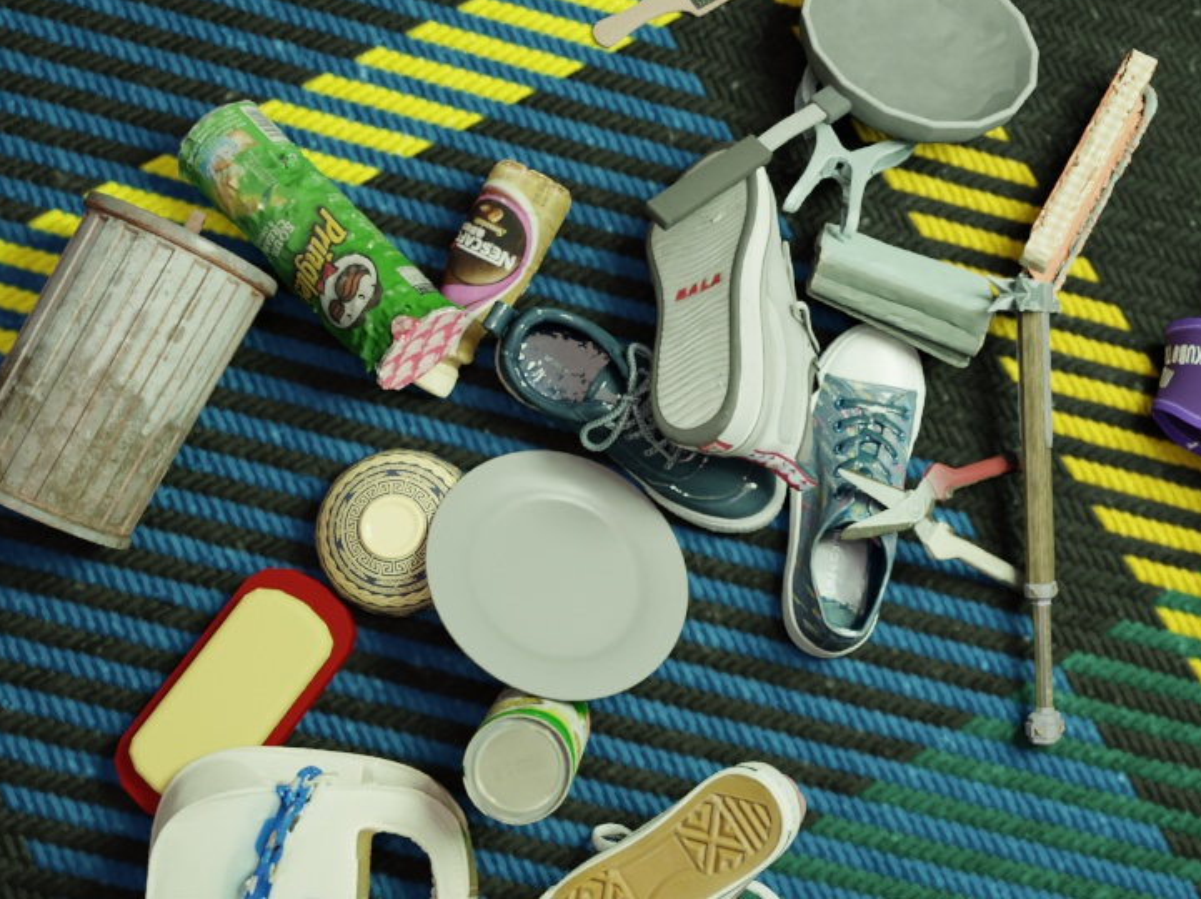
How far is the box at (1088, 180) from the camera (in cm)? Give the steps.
Edge pixels: (1153, 58), (1034, 279)
True size across the line of sight ≈ 18.2 cm
Size in pixels = √((1153 − 1034)² + (279 − 58)²) = 251 px
Focal length ≈ 1530 px
Distance from the camera = focal length × true size / size in pixels = 1530 × 18.2 / 251 = 110.9 cm
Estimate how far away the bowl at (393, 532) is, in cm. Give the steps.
Edge pixels: (402, 448), (364, 610)
True size across the line of sight ≈ 11.0 cm
Size in pixels = √((402 − 364)² + (610 − 448)²) = 166 px
Distance from the camera = focal length × true size / size in pixels = 1530 × 11.0 / 166 = 101.4 cm
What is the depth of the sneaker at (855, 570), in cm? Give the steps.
Edge pixels: (878, 329), (815, 657)
True size across the line of sight ≈ 22.7 cm
Size in pixels = √((878 − 815)² + (657 − 329)²) = 334 px
Distance from the camera = focal length × true size / size in pixels = 1530 × 22.7 / 334 = 104.0 cm
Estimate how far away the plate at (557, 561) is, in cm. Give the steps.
Edge pixels: (426, 575), (687, 575)
True size across the line of sight ≈ 17.2 cm
Size in pixels = 687 − 426 = 261 px
Distance from the camera = focal length × true size / size in pixels = 1530 × 17.2 / 261 = 100.8 cm
